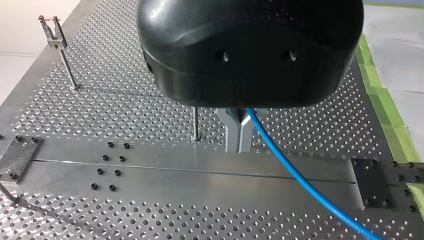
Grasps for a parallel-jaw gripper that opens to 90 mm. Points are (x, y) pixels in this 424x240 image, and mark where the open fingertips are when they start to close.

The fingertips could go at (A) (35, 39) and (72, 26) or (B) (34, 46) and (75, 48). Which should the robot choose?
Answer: A

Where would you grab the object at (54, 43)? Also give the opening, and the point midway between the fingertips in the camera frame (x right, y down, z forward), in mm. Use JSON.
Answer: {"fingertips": [[33, 31], [72, 33]], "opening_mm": 74, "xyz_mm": [-307, -184, 576]}

